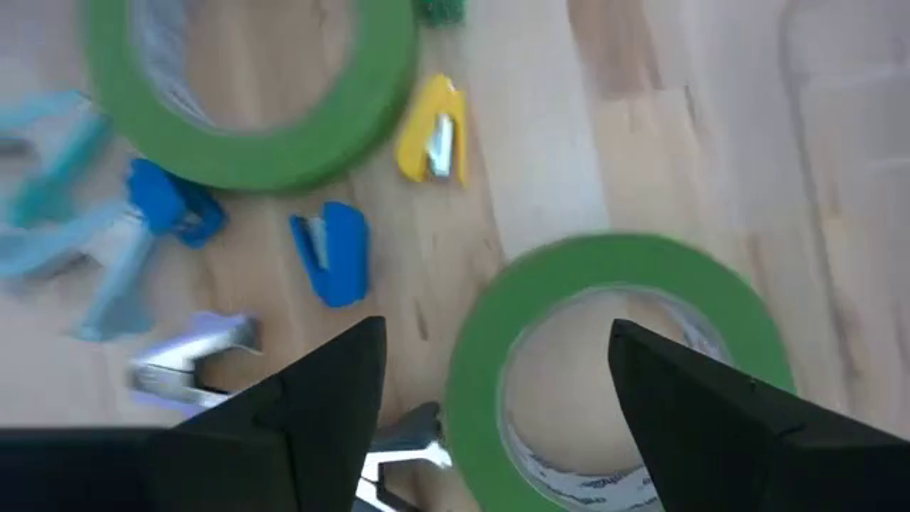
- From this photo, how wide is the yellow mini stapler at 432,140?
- 2.2 centimetres
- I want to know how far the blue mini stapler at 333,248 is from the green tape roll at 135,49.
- 10.0 centimetres
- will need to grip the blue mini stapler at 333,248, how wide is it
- 2.5 centimetres
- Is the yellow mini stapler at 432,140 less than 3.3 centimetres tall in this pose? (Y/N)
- Y
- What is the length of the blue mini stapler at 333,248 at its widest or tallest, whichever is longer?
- 3.6 centimetres
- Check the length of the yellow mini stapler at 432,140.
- 3.3 centimetres
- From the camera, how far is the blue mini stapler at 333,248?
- 17.1 centimetres
